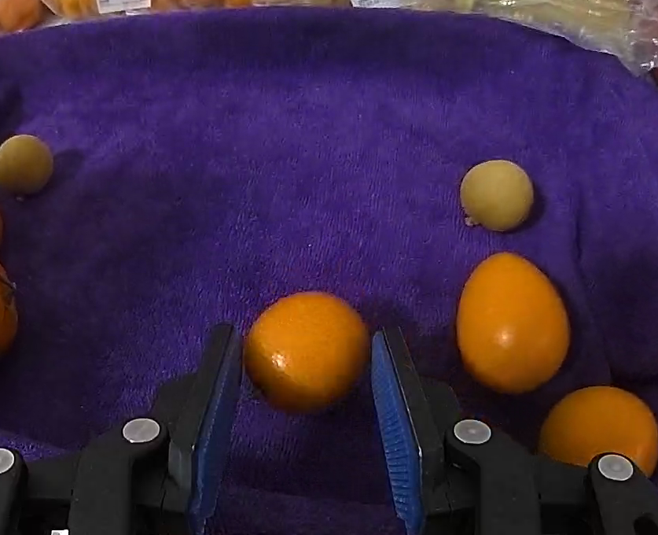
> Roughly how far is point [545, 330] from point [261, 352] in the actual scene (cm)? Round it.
7 centimeters
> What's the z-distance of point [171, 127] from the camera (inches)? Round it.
8 inches
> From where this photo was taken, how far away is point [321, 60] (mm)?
208 millimeters
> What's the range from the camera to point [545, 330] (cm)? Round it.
12 centimeters
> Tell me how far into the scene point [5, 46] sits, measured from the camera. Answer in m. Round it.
0.21 meters
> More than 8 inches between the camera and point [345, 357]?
no
